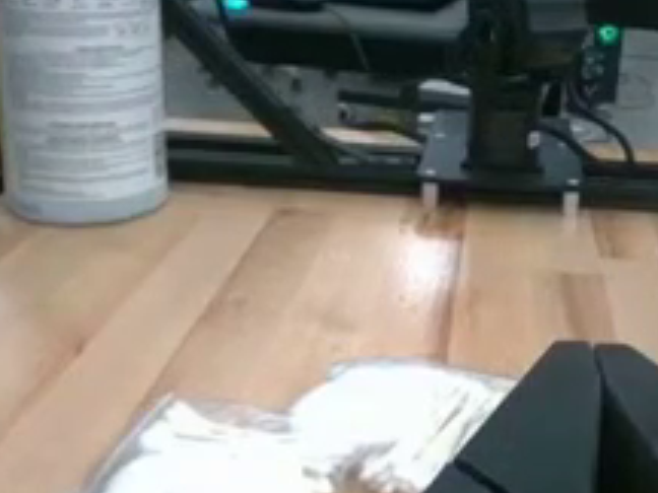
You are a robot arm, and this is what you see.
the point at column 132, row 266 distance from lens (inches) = 24.2
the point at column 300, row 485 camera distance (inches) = 14.9
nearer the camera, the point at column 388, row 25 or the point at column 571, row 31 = point at column 571, row 31
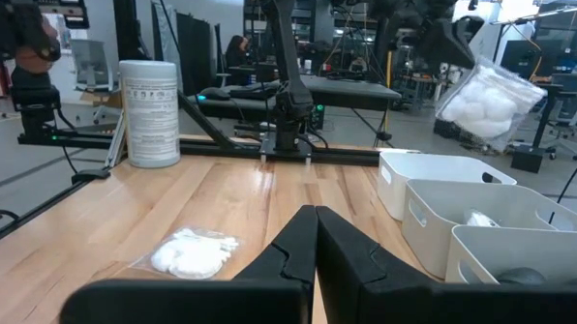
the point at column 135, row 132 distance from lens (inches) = 24.4
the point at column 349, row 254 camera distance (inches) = 2.7
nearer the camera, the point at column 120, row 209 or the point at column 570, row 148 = point at column 120, row 209
